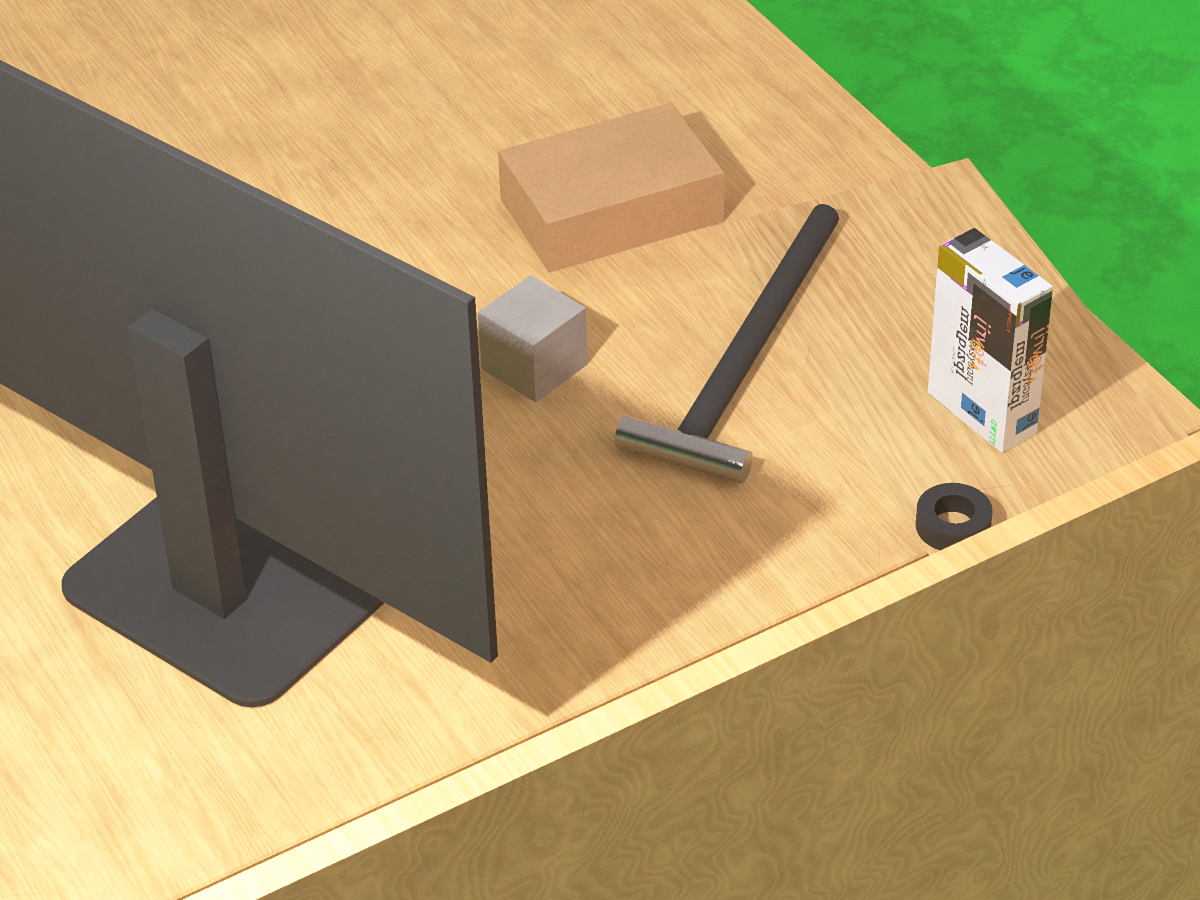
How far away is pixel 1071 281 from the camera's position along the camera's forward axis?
3541 millimetres

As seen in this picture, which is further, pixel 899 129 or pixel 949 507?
pixel 899 129

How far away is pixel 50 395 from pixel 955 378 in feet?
2.381

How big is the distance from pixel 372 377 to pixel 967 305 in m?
0.572

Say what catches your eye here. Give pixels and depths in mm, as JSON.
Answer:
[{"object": "cube", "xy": [533, 338], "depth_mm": 2429}]

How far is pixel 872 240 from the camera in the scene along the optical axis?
2.610 m

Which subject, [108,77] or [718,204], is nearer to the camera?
[718,204]

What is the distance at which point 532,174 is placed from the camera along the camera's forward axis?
259.7cm

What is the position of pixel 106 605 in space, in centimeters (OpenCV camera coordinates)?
(-38.1, 12.0, 229.4)

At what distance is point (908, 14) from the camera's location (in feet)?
12.932

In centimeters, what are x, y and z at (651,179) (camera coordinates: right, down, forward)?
(4.5, -23.6, 258.9)

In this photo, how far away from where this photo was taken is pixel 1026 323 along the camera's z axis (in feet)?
7.622

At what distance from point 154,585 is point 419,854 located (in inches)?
29.55

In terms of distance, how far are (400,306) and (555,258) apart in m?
0.651

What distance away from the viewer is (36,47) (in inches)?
111.97

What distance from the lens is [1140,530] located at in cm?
179.6

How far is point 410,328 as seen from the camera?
1.945 meters
